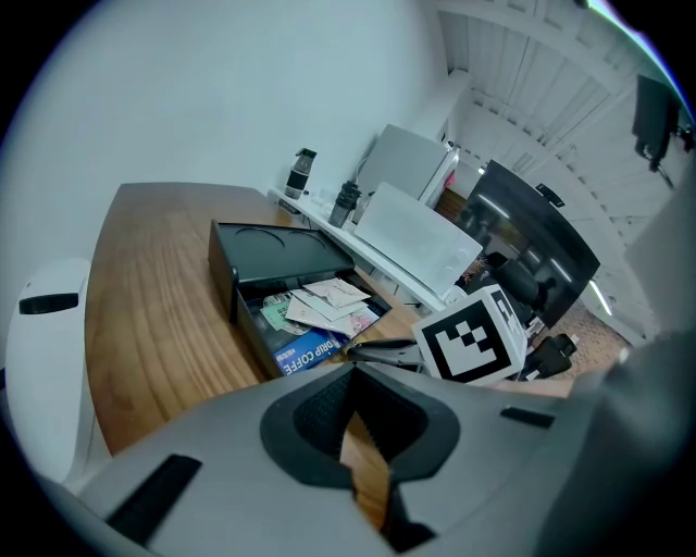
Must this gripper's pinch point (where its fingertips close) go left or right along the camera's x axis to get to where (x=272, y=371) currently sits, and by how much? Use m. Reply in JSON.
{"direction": "left", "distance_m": 0.090}

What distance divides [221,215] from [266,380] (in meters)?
0.45

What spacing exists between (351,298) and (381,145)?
1217 millimetres

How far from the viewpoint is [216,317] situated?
0.599ft

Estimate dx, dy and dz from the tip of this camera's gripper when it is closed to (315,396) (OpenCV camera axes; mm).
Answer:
(-24, -3, -47)

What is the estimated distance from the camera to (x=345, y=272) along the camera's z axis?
1.114ft

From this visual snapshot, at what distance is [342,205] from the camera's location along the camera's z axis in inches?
24.92

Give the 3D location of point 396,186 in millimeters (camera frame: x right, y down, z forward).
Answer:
(306, -647, 1006)

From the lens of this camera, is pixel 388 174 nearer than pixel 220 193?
No

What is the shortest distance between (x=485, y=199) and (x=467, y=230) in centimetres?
26.4

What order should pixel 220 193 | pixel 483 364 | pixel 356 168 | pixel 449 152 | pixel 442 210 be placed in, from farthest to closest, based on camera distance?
pixel 442 210, pixel 356 168, pixel 449 152, pixel 220 193, pixel 483 364

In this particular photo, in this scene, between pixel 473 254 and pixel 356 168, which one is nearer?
pixel 473 254

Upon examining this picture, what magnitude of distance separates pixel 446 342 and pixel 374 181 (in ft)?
4.01

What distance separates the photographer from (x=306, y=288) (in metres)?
0.28

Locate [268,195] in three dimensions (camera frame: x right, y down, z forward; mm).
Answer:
(-448, -467, 772)

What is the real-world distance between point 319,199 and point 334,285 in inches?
29.54

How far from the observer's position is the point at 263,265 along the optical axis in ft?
0.67

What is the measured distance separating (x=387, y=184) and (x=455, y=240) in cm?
32.3

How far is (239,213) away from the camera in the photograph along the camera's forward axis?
0.43 m

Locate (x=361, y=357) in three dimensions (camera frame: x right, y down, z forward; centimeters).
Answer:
(1.2, 9.2, 19.0)

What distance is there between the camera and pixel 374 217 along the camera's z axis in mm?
620

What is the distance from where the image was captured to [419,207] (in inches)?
21.15

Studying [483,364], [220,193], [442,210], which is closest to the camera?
[483,364]

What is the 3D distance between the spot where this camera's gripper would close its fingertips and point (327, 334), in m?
0.13

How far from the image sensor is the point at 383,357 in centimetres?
16.2

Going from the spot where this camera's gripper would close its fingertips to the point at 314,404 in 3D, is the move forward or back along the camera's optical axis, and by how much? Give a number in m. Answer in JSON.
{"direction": "back", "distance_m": 0.048}

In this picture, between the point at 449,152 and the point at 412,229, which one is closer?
the point at 412,229
